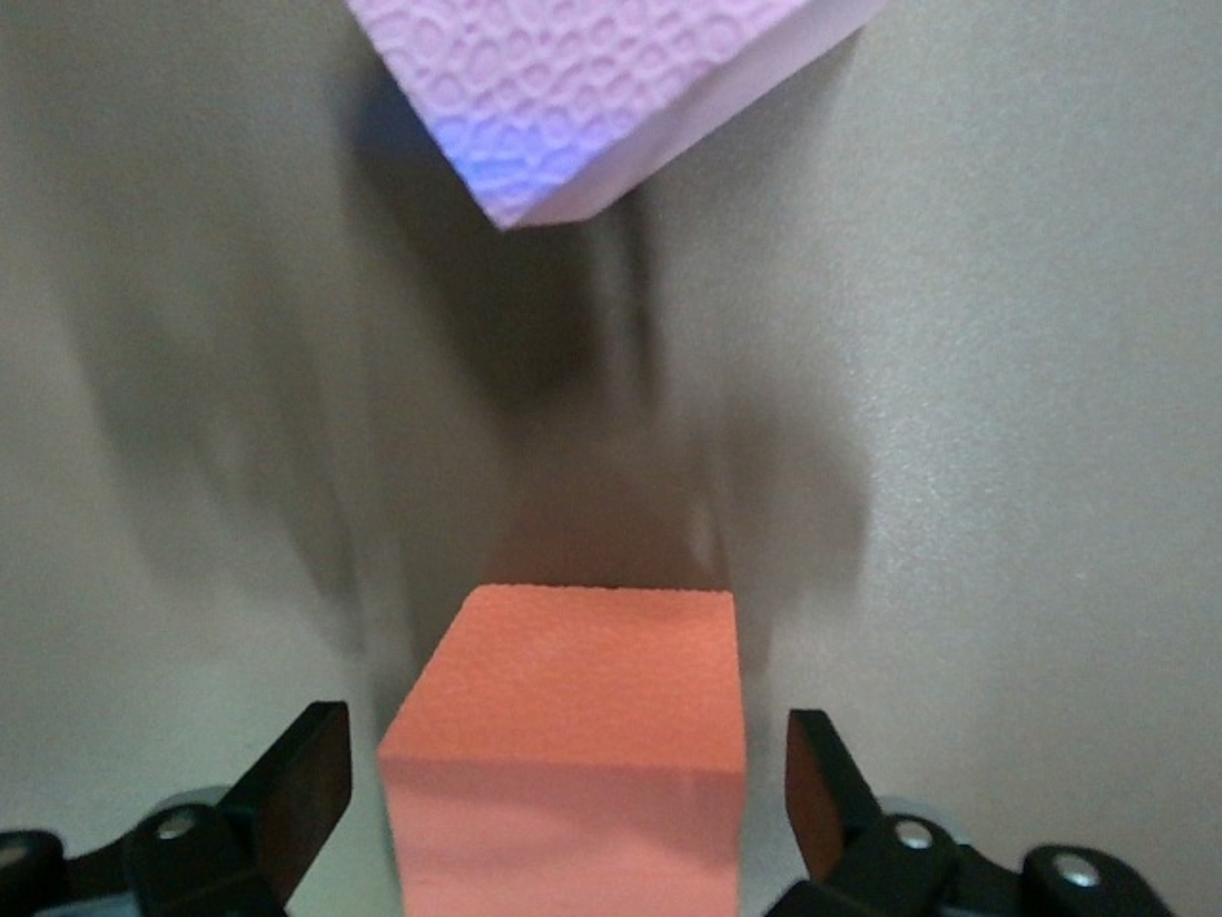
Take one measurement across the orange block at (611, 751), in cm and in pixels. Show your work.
Actual size ≈ 5.5 cm
Edge pixels: (380, 751), (743, 751)
Size in the image = 743 − 380 = 363 px
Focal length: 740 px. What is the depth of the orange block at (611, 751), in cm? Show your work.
Depth = focal length × actual size ÷ size in the image = 740 × 5.5 ÷ 363 = 11.2 cm
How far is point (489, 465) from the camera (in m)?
0.16
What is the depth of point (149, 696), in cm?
18.7
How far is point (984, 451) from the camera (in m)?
0.15
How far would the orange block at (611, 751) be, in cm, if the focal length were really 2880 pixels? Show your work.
Depth = focal length × actual size ÷ size in the image = 2880 × 5.5 ÷ 363 = 43.6 cm
